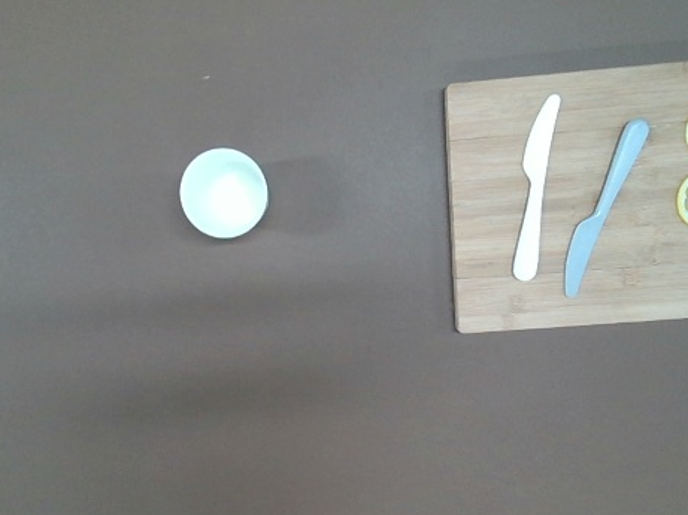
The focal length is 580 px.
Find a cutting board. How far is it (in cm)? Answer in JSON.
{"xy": [654, 267], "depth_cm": 55.4}
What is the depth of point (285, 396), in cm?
60.9
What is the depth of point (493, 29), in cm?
54.0
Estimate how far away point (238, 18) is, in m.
0.552
